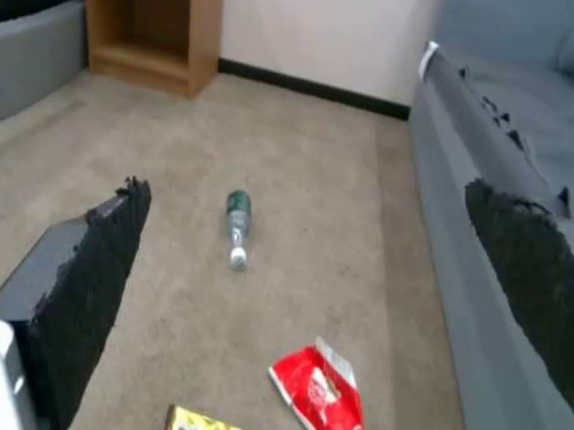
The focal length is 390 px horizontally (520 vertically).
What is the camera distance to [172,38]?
162.4cm

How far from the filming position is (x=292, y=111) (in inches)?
58.50

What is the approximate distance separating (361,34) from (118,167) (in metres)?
1.005

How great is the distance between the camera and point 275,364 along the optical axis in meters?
0.657

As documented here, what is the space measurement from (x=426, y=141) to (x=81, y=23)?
120.7 centimetres

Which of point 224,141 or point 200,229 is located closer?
point 200,229

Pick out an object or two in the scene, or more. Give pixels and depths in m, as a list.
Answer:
- small bottle [239, 226]: 0.835 m
- red-and-white packet [318, 390]: 0.593 m

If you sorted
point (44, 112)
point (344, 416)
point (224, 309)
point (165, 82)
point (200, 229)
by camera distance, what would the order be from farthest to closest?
point (165, 82)
point (44, 112)
point (200, 229)
point (224, 309)
point (344, 416)

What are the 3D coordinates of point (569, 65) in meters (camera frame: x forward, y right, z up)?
(1.183, 0.858, 0.343)

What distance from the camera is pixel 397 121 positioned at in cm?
158.9

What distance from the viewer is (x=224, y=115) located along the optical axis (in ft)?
4.445

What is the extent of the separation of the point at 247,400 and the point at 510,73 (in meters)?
0.893

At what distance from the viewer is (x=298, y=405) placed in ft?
1.958

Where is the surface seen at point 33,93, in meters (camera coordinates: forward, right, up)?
(1.151, -0.768, 0.276)

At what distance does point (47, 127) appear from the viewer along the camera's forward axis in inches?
42.66

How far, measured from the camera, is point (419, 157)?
1157 millimetres

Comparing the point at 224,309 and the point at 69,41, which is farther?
the point at 69,41

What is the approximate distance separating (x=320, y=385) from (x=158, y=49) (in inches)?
51.07
